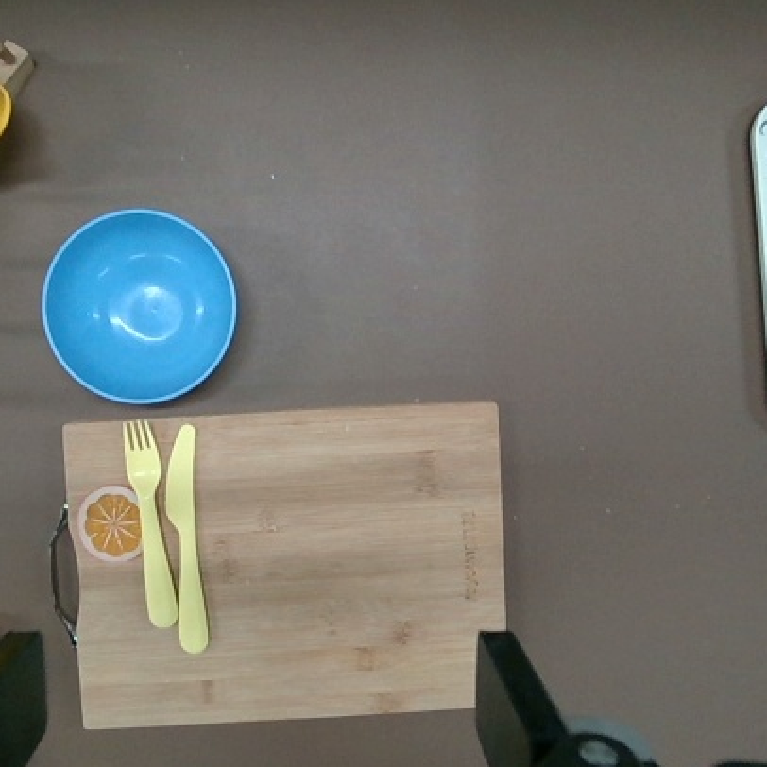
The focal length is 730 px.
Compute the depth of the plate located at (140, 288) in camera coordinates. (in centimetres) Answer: 55.0
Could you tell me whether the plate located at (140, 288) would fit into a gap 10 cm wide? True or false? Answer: False.
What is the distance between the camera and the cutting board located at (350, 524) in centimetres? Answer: 55.8
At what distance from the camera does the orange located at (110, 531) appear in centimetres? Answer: 55.3
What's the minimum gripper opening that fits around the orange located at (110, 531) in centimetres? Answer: 4.5
